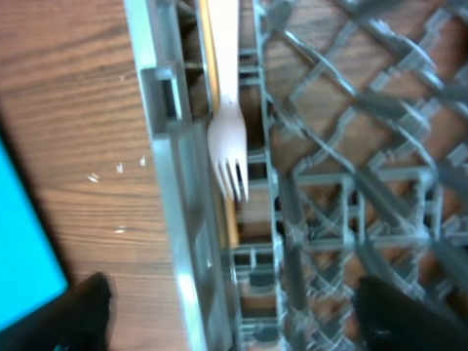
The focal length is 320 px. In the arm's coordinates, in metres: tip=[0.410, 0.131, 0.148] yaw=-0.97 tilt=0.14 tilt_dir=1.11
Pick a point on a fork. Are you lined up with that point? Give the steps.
Fork: pixel (226, 130)
Going straight down, the gripper lands at: (245, 182)
Gap right in the picture ≈ -0.011 m
Gap up in the picture ≈ 0.032 m
Picture right, in the arm's axes = (cos(yaw), sin(yaw)) = (cos(-0.97), sin(-0.97)) = (0.565, -0.825)
Picture up, in the arm's axes = (-sin(yaw), cos(yaw)) = (0.825, 0.565)
Move = gap right * picture right + gap up * picture up = -0.011 * (0.565, -0.825) + 0.032 * (0.825, 0.565) = (0.020, 0.027) m
New position = tip + move = (0.410, 0.131) + (0.020, 0.027) = (0.430, 0.158) m
Length of the move = sqrt(0.020^2 + 0.027^2) = 0.034 m
Lined up (within 0.02 m)? 0.034 >= 0.02, so no
